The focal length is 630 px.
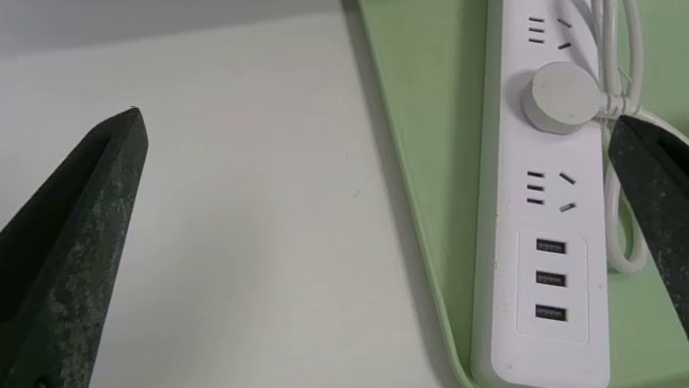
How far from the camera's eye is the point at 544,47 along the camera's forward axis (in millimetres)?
304

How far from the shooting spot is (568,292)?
10.32 inches

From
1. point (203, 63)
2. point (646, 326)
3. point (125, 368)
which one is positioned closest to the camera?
point (125, 368)

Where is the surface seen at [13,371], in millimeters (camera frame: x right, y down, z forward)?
(-36, 19, 69)

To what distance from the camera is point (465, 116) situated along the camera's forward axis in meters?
0.323

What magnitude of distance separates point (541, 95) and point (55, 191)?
0.747 ft

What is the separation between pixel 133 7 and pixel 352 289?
0.194m

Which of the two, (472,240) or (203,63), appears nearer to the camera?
(472,240)

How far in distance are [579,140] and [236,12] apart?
0.625 feet

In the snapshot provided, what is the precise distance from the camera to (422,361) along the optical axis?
0.281 m

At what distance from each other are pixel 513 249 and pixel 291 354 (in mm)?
106

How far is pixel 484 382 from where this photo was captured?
0.857ft

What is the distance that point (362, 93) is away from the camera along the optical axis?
0.326 metres

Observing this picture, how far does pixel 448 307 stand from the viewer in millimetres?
287

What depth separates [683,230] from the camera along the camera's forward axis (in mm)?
101

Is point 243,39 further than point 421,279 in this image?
Yes

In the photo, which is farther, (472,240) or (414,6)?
(414,6)

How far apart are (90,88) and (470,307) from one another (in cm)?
21.7

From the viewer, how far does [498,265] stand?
0.868 ft

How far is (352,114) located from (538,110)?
9.4 centimetres

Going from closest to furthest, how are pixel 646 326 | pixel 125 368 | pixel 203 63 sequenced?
pixel 125 368 → pixel 646 326 → pixel 203 63

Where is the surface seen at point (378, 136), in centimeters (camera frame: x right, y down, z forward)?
(1.7, -2.9, 31.8)

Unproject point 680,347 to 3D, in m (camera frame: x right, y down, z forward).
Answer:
(0.151, 0.068, 0.289)
